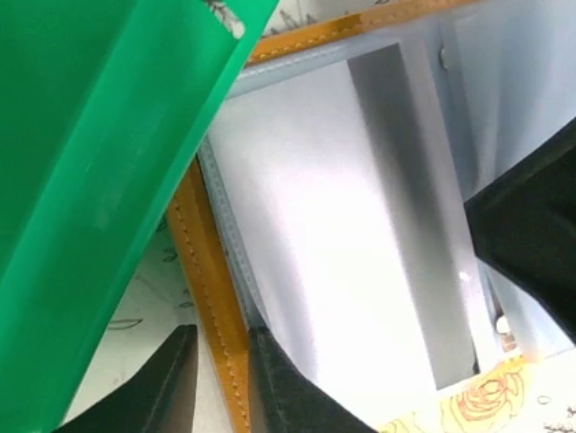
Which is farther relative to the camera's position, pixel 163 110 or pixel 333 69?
pixel 333 69

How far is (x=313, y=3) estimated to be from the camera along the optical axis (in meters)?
0.15

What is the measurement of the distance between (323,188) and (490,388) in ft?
0.26

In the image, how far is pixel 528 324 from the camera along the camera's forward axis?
0.560 feet

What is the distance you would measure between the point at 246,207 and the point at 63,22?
0.06 meters

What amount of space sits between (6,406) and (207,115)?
67mm

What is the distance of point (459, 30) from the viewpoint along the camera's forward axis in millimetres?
151

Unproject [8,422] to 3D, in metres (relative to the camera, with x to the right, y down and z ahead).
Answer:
(-0.053, 0.039, 0.105)

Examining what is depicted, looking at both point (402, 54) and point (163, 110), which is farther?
point (402, 54)

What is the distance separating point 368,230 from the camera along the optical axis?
152 mm

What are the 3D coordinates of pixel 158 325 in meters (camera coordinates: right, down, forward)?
(-0.034, 0.028, 0.148)

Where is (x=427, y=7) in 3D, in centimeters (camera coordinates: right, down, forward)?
(3.4, -5.1, 15.2)

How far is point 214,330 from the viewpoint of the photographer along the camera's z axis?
14.9 cm

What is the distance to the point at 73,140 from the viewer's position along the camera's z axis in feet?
0.32

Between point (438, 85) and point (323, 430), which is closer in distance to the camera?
point (323, 430)

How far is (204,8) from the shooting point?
10.1 cm

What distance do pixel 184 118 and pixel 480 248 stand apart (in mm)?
80

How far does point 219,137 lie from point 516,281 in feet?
0.25

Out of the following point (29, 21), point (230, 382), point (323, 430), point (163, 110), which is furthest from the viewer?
point (230, 382)

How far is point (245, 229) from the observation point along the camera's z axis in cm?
14.3

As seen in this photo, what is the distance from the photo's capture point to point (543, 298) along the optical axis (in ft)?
0.42

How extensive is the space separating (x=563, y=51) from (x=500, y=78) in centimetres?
1.8

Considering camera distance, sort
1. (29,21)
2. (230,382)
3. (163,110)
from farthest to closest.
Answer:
(230,382), (29,21), (163,110)
